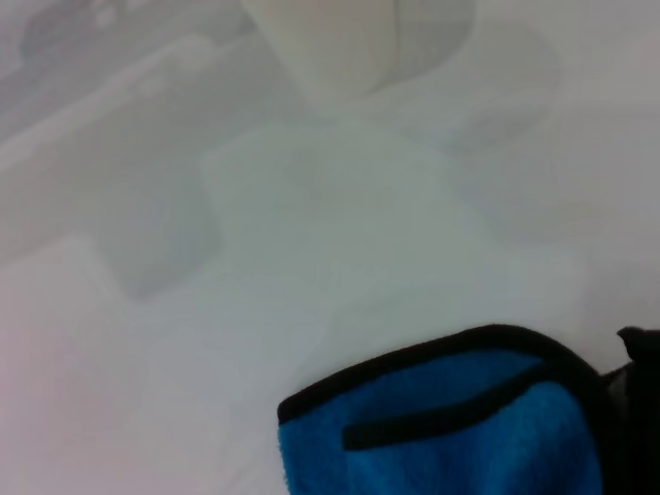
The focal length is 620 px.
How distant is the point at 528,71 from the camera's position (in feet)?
0.87

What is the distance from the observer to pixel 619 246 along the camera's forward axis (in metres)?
0.22

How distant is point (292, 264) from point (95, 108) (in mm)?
166

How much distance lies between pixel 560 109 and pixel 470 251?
70 millimetres

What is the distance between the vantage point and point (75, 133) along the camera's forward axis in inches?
13.43

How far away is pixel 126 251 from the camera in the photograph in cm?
29.0

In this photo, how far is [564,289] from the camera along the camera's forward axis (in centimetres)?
21.8

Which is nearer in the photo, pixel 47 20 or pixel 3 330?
pixel 3 330

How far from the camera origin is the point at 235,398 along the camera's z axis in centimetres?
23.8

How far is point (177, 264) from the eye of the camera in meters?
0.28

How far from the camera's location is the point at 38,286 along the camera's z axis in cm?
29.8

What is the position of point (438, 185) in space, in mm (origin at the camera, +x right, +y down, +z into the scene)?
(41, -26, 253)

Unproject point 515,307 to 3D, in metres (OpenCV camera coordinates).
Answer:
(0.063, 0.021, 0.220)

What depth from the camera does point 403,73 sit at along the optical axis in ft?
0.94

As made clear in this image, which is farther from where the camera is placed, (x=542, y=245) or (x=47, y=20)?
(x=47, y=20)

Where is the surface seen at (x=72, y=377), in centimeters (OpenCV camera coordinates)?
(-11.2, 5.5, 26.6)

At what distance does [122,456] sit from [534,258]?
172mm

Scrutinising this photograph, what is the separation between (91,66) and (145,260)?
0.15 meters

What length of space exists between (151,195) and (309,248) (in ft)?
0.30

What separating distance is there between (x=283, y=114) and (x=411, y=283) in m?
0.11
